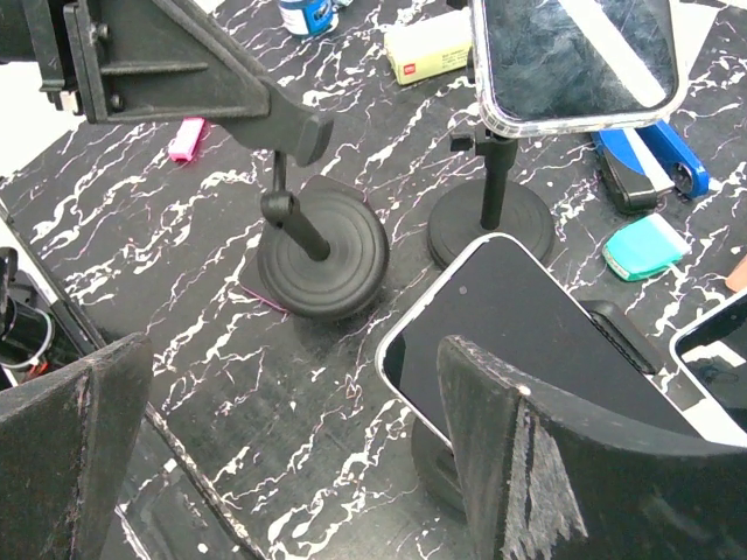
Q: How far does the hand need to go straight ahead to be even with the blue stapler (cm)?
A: 27.4 cm.
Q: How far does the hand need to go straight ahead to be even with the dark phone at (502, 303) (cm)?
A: 2.9 cm.
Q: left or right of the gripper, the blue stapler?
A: Right.
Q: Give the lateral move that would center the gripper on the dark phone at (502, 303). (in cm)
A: Right 7.4 cm.
